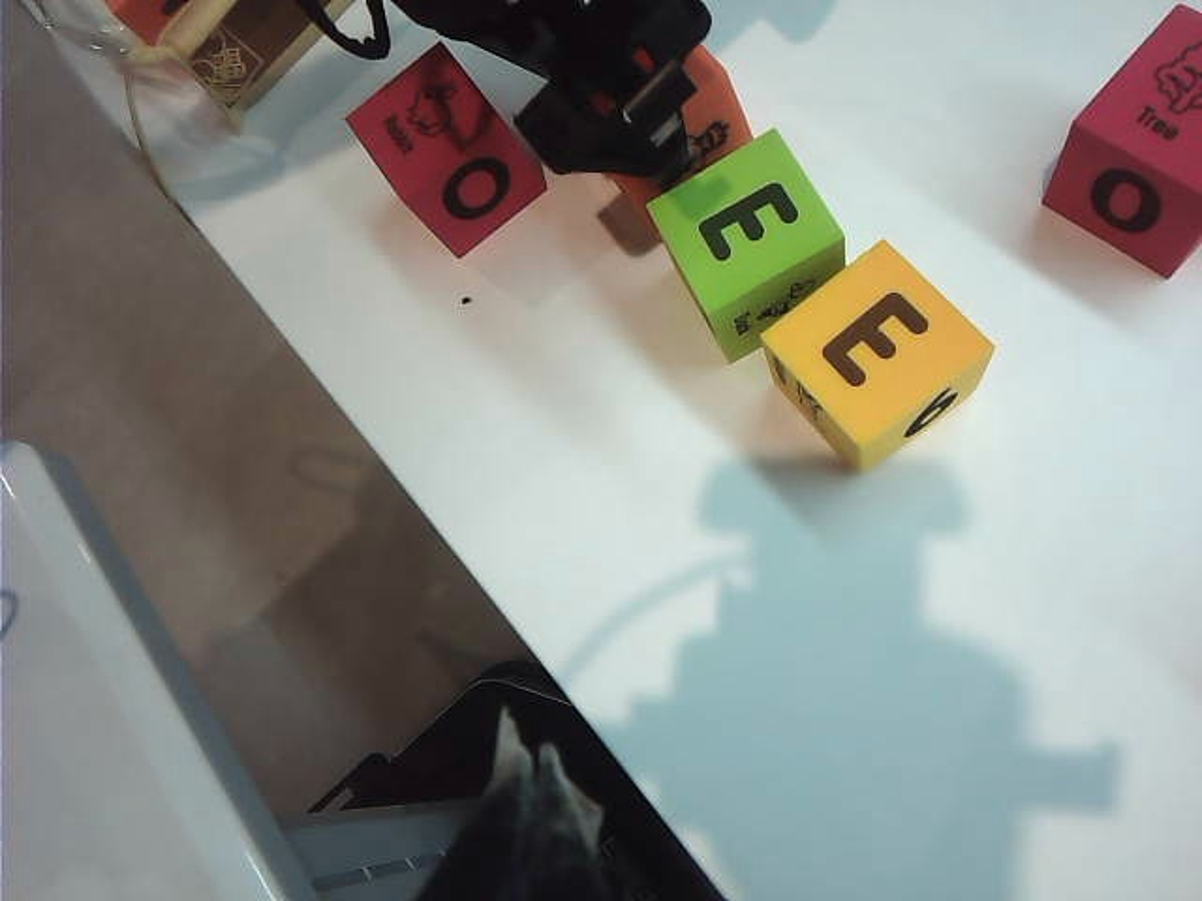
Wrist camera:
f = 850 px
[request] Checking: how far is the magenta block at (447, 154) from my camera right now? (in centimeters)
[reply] 33
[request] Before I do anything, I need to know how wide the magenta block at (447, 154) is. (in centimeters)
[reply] 5
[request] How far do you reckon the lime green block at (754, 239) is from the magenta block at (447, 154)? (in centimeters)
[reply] 13
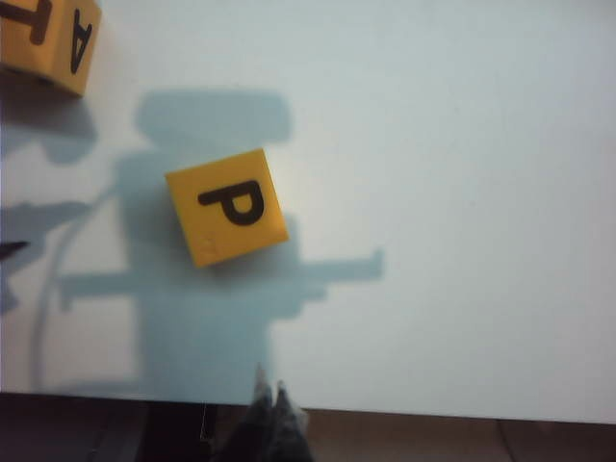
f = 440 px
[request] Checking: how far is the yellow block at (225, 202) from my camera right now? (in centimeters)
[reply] 22
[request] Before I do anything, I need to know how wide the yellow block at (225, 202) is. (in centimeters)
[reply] 5
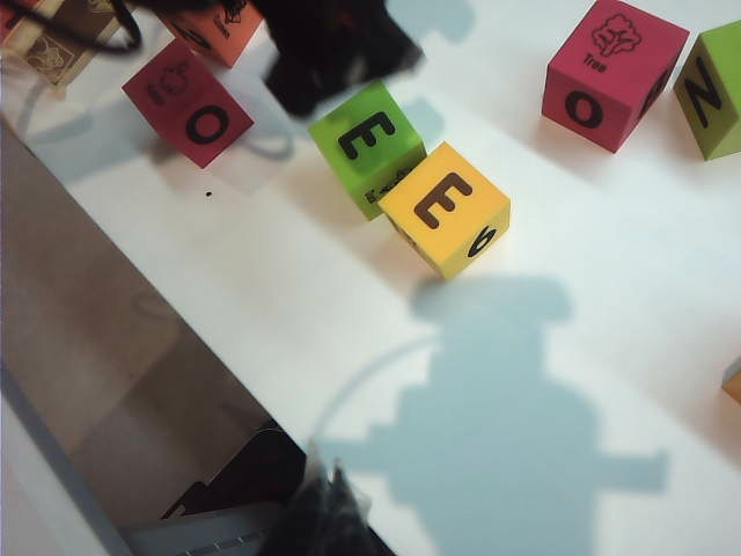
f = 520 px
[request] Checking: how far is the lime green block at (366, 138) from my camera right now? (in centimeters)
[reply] 30
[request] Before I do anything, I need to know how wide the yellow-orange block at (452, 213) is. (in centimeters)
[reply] 6
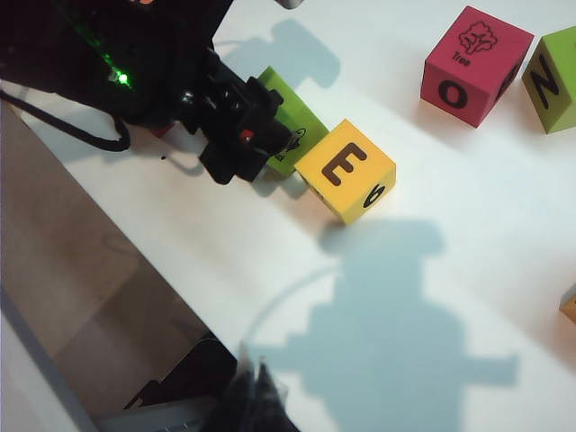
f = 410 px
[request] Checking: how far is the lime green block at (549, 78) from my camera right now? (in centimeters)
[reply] 28
